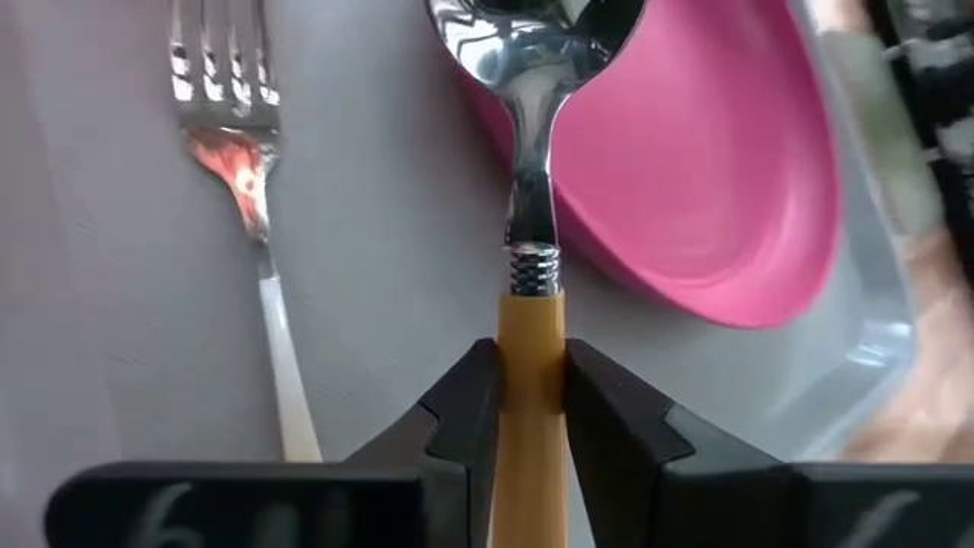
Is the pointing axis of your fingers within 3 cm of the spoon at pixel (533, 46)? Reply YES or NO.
NO
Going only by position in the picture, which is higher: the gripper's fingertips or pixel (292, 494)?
In the picture, the gripper's fingertips appear higher than pixel (292, 494).
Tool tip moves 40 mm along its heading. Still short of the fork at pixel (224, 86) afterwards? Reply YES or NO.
YES
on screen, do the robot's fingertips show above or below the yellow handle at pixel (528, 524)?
In the photo, the robot's fingertips are above the yellow handle at pixel (528, 524).
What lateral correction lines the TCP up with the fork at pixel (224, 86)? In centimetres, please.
Close to 8.6 cm to the left.
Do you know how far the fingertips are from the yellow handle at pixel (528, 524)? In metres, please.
Around 0.032 m, I'd say.
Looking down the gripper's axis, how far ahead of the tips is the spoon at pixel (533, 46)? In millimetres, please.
13 mm.
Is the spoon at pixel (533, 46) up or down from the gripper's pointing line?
Shift up.
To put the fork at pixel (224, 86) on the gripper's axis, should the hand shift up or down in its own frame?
You'd move up.
